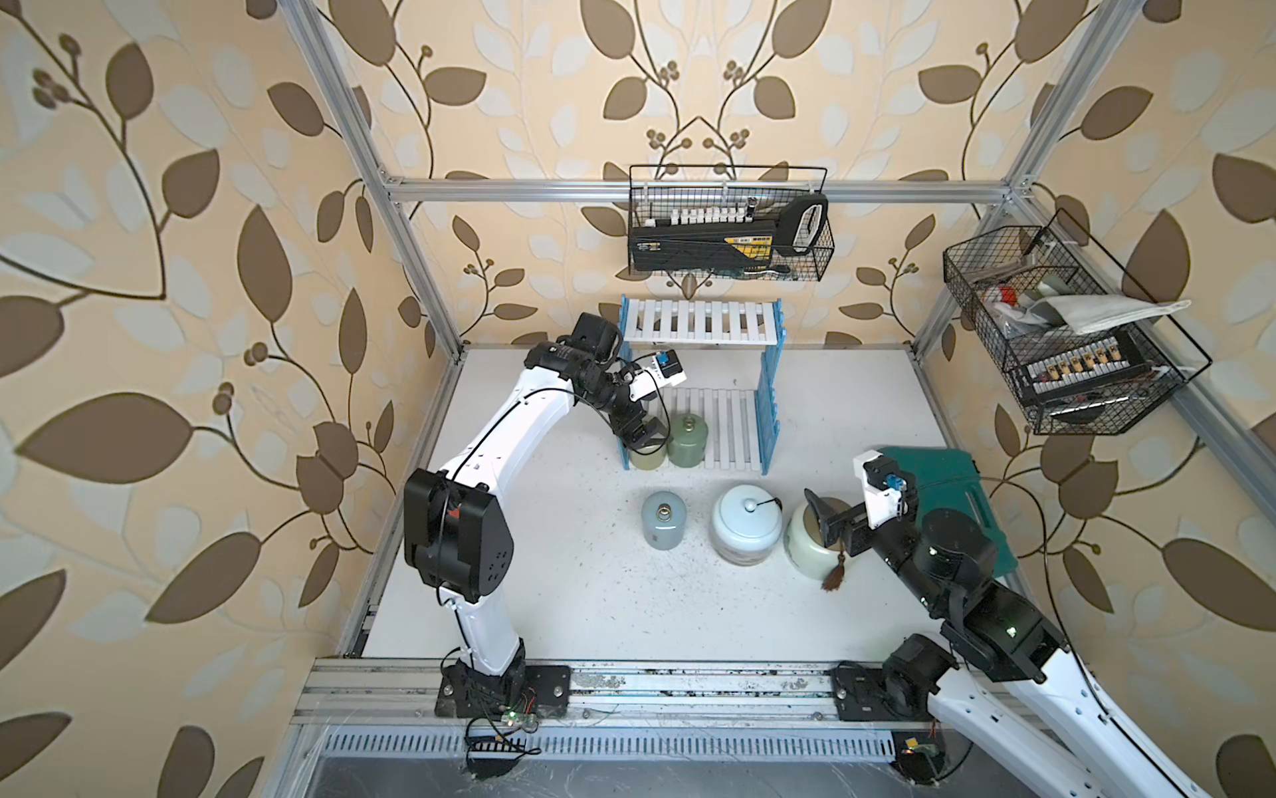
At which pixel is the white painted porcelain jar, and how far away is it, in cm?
(745, 520), 82.2 cm
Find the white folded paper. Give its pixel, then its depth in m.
(1087, 314), 0.647 m
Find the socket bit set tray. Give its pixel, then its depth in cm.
(1105, 360), 66.6 cm
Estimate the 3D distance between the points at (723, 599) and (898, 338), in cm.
80.5
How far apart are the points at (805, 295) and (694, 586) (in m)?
0.695
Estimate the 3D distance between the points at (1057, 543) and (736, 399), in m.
0.630
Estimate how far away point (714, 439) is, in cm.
103.9
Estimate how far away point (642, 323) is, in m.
1.201
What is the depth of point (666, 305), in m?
0.920
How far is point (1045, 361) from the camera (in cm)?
72.6
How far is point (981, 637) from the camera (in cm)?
49.5
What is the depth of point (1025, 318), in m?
0.764
